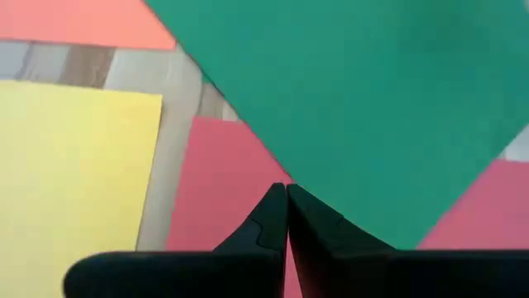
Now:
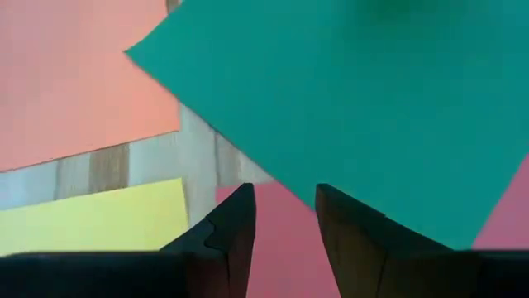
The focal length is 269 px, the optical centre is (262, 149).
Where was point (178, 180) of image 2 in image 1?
[159, 97]
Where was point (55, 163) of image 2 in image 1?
[27, 45]
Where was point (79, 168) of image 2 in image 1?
[54, 57]
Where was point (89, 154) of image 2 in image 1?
[68, 47]
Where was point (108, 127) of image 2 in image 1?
[97, 27]
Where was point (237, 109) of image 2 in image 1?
[235, 50]
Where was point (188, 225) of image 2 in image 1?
[156, 142]
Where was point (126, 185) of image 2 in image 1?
[101, 88]
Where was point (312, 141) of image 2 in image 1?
[298, 99]
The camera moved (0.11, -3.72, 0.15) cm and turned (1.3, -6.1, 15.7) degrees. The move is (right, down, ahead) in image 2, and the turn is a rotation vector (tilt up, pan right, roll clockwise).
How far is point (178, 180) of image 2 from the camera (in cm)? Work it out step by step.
In image 1: (159, 97)
Lens distortion: small
Without the rotation = (159, 97) rotated by (-1.3, 6.1, -15.7) degrees = (182, 130)
Parallax in y = 130 − 180 = -50 px
Pixels from centre = 130 − 149 = -19 px
Depth = (focal length × move down − pixels from centre × move ahead) / parallax = (269 × (-3.72) − (-19) × 0.15) / (-50) = (-1000.68 − (-2.85)) / (-50) = -997.83 / (-50) = 20.0 cm
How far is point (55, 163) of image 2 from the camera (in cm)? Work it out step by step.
In image 1: (27, 45)
Lens distortion: small
Without the rotation = (27, 45) rotated by (-1.3, 6.1, -15.7) degrees = (58, 118)
Parallax in y = 118 − 163 = -45 px
Pixels from centre = 118 − 149 = -31 px
Depth = (focal length × move down − pixels from centre × move ahead) / parallax = (269 × (-3.72) − (-31) × 0.15) / (-45) = (-1000.68 − (-4.65)) / (-45) = -996.03 / (-45) = 22.1 cm
